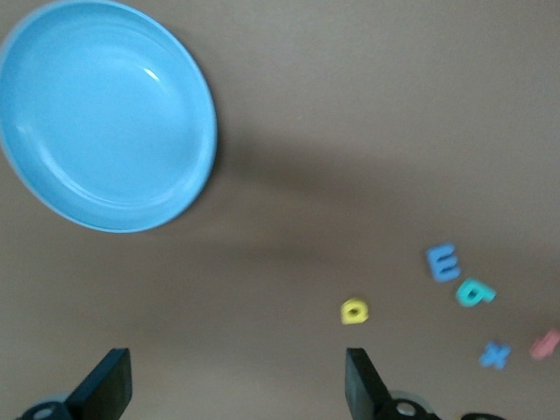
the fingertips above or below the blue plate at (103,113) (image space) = below
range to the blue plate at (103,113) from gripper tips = 26.7cm
